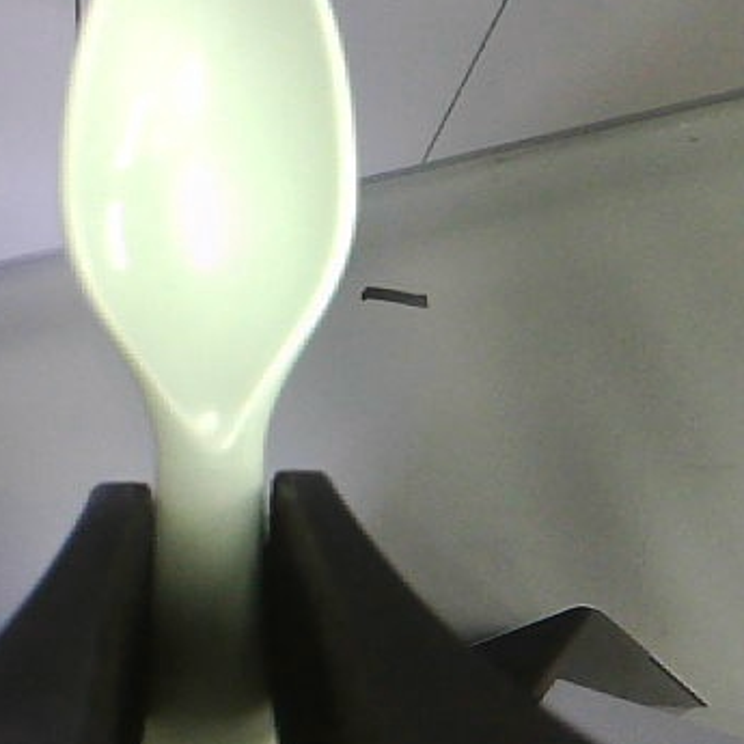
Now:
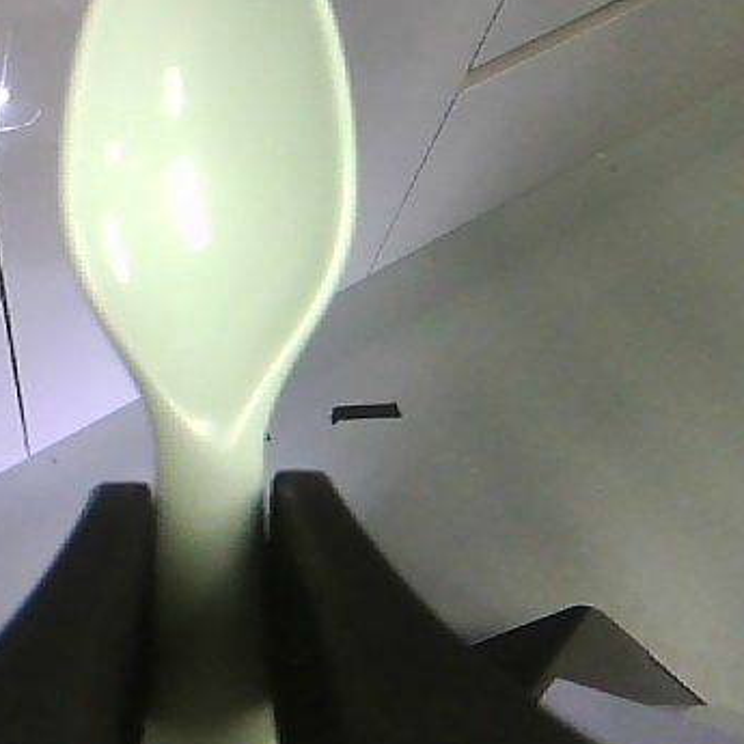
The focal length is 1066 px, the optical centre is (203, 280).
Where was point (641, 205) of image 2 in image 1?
[711, 176]
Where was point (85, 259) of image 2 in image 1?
moved
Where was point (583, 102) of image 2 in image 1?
[658, 35]
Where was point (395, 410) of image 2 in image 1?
[425, 302]
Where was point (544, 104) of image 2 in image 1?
[615, 20]
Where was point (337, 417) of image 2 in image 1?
[368, 295]
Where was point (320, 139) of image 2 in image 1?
moved
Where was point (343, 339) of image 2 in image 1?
[389, 228]
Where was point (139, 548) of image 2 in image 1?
on the gripper
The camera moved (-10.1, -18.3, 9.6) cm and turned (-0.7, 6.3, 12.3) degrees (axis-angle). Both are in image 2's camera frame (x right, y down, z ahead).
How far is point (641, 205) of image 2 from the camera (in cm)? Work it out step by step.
Match in image 1: (711, 176)
Lens distortion: small
With the camera's turn undone = (711, 176) rotated by (0.7, -6.3, -12.3) degrees = (542, 78)
Parallax in y = 78 - 205 = -127 px
Pixels from centre = 78 - 280 = -202 px
Depth = (focal length * move down - pixels from centre * move ahead) / parallax = (1066 * (-18.3) - (-202) * 9.6) / (-127) = (-19507.8 - (-1939.2)) / (-127) = -17568.6 / (-127) = 138.3 cm
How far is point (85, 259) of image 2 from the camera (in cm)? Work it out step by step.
Match in image 1: it moved, so can't triangulate
Depth by eye ≈ 12.4 cm
